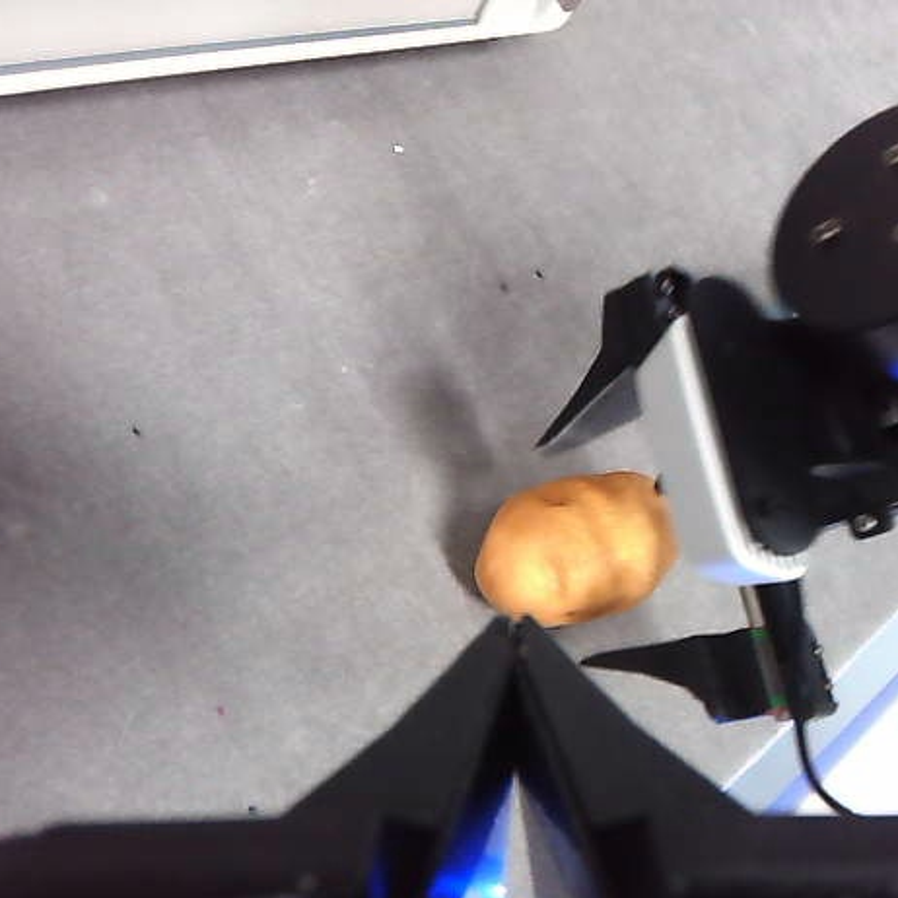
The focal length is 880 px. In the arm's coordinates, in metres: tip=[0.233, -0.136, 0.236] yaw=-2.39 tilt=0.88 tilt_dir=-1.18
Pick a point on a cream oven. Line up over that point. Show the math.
Cream oven: at (170, 41)
Going straight down, the gripper lands at: (262, 814)
Offset right in the picture ~ -0.080 m
Offset up in the picture ~ 0.287 m
Picture right, in the arm's axes = (cos(yaw), sin(yaw)) = (cos(-2.39), sin(-2.39)) = (-0.731, -0.683)
Picture up, in the arm's axes = (-sin(yaw), cos(yaw)) = (0.683, -0.731)
Move = offset right * picture right + offset up * picture up = -0.080 * (-0.731, -0.683) + 0.287 * (0.683, -0.731) = (0.255, -0.155) m
New position = tip + move = (0.233, -0.136) + (0.255, -0.155) = (0.488, -0.291) m
Length of the move = sqrt(0.255**2 + (-0.155)**2) = 0.298 m
Lined up before moving (within 0.02 m)? 0.298 >= 0.02, so no
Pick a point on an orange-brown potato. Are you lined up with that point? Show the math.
Orange-brown potato: at (576, 547)
Going straight down, the gripper lands at: (262, 814)
Offset right in the picture ~ 0.100 m
Offset up in the picture ~ 0.095 m
Picture right, in the arm's axes = (cos(yaw), sin(yaw)) = (cos(-2.39), sin(-2.39)) = (-0.731, -0.683)
Picture up, in the arm's axes = (-sin(yaw), cos(yaw)) = (0.683, -0.731)
Move = offset right * picture right + offset up * picture up = 0.100 * (-0.731, -0.683) + 0.095 * (0.683, -0.731) = (-0.008, -0.138) m
New position = tip + move = (0.233, -0.136) + (-0.008, -0.138) = (0.225, -0.274) m
Length of the move = sqrt((-0.008)**2 + (-0.138)**2) = 0.138 m
Lined up (within 0.02 m)? 0.138 >= 0.02, so no
